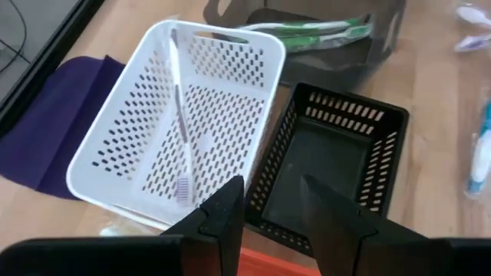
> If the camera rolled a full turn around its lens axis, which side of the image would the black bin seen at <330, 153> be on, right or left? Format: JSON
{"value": "right"}
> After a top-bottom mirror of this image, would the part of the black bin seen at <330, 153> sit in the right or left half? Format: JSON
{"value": "right"}
